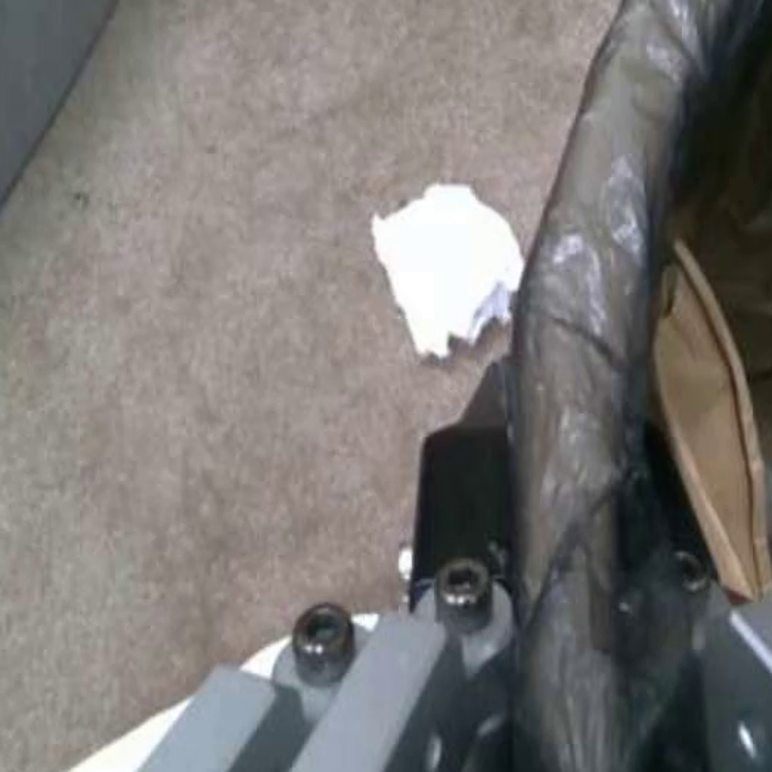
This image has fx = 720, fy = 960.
**Measure the width of the white tissue wad at column 447, row 250 from the image.**
Around 3.6 inches.

